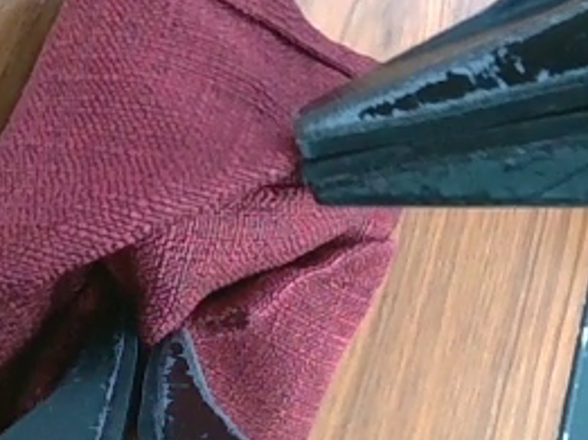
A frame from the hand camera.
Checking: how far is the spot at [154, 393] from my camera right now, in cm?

approx. 10.8 centimetres

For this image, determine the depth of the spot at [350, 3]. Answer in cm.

approx. 23.2 centimetres

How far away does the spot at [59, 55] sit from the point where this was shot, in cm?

approx. 13.1 centimetres

